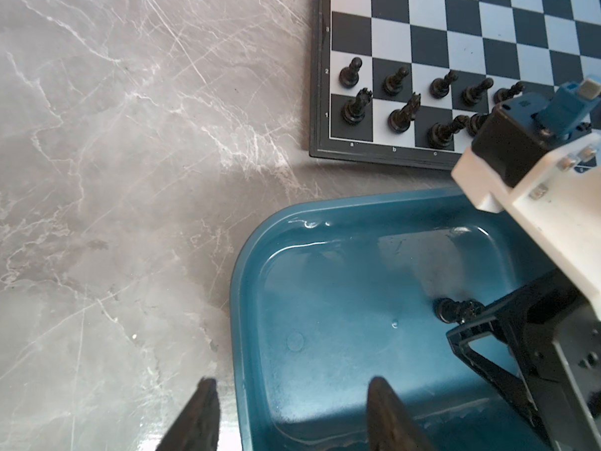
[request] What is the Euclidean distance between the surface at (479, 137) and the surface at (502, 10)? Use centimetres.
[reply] Roughly 23.2 cm in a straight line.
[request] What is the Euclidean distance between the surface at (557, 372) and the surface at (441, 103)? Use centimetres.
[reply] Roughly 21.1 cm in a straight line.
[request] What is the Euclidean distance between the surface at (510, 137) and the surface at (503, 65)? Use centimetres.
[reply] Roughly 19.7 cm in a straight line.
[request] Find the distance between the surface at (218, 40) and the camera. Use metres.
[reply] About 0.271 m from the camera.
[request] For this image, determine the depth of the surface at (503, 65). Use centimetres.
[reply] It's roughly 29.9 cm from the lens.
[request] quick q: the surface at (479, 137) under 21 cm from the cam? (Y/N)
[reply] Y
